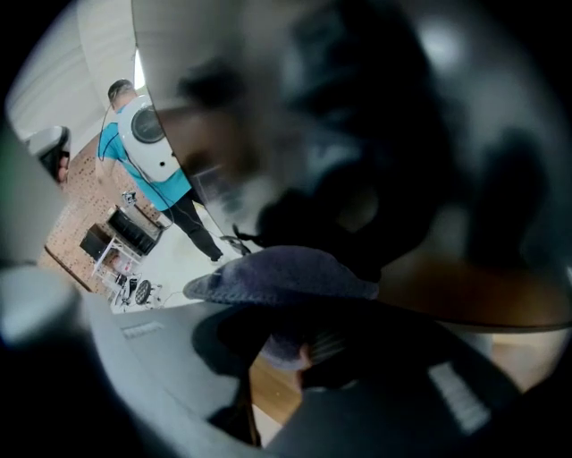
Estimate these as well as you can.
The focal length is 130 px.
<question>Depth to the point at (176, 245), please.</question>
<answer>The z-distance from the camera to the point at (176, 245) is 1.8 meters.</answer>
